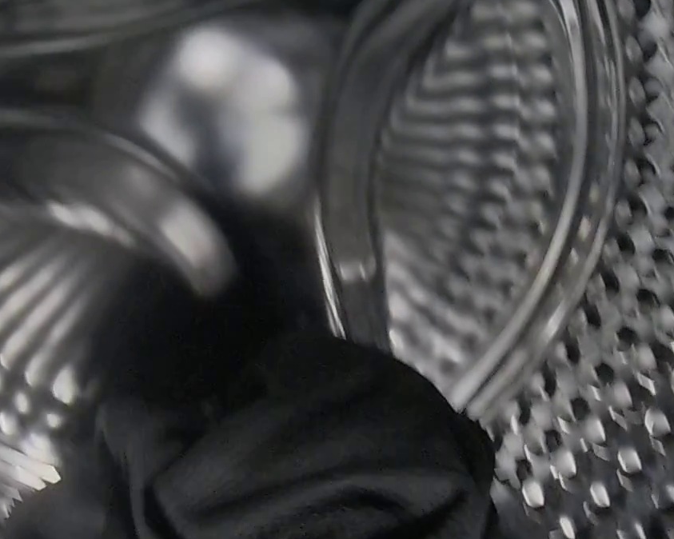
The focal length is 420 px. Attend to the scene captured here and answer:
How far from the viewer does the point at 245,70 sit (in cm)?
19.3

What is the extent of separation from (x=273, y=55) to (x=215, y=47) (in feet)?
0.086

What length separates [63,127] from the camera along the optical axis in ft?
0.584

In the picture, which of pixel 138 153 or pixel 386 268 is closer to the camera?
pixel 138 153

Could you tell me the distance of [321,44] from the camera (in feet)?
0.648

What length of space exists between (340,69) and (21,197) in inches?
6.45

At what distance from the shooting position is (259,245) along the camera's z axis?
212mm

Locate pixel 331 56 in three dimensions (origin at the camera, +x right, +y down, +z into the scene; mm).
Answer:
(-2, -104, 200)

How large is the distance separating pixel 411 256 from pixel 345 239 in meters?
0.043

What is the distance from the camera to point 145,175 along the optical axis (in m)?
0.191

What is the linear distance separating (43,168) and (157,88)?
0.066 meters

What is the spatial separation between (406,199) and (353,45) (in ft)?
0.276

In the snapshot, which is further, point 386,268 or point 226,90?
point 386,268

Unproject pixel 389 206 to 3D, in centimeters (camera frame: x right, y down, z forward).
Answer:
(2.9, -3.5, 23.4)

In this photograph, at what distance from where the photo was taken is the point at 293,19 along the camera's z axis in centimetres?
18.9

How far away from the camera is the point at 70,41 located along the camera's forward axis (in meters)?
0.165

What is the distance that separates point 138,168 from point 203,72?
53mm

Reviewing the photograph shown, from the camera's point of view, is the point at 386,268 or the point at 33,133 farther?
the point at 386,268

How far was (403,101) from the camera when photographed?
0.225 m

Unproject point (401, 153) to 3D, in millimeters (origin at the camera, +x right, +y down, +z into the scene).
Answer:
(35, -63, 230)

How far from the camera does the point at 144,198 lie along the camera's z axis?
0.630ft
